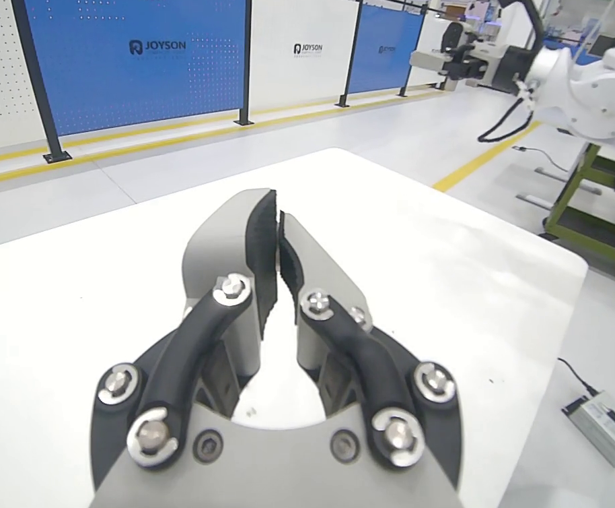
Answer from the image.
Q: Checking: how far is the point at [17, 83] from my camera right now, in inches?
A: 57.4 inches
Q: Can you tell how far the point at [520, 436] is from the camera, in inches?
A: 13.0 inches
Q: Now find how far the point at [2, 445] is from the point at [254, 414]. I need it in inches.
A: 8.2 inches
Q: Which one's nearer, the point at [421, 267] or the point at [2, 445]?
A: the point at [2, 445]
Q: How far is the point at [220, 116] from me, looking through this camera, in inches?
A: 103.4 inches
Q: i need the depth for the point at [254, 414]
I need it in inches.
A: 11.8 inches
